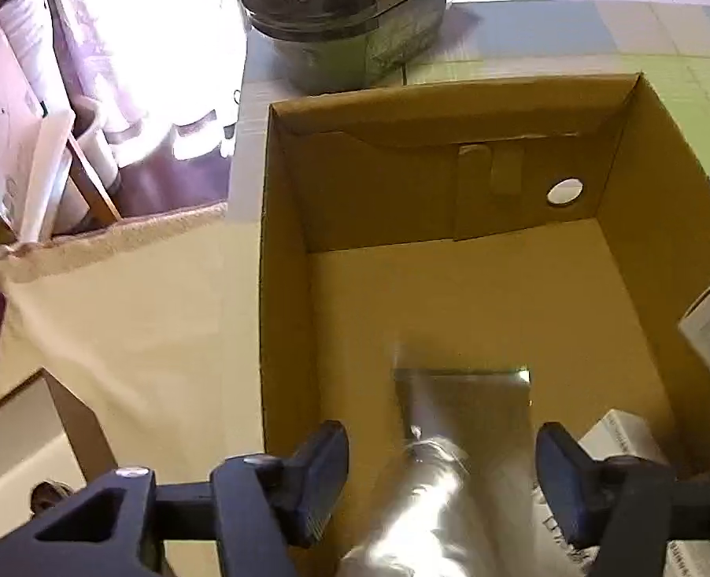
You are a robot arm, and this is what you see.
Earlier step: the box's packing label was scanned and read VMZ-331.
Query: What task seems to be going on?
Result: The gripper seems to be putting items into a cardboard box or taking them out.
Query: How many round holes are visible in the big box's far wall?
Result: There is one round hole visible.
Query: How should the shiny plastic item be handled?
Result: Grip it gently but securely, since its surface looks slick and could crinkle or slip.
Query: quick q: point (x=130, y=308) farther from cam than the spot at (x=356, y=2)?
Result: yes
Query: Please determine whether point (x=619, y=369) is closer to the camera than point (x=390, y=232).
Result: yes
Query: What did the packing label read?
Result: VMZ-331
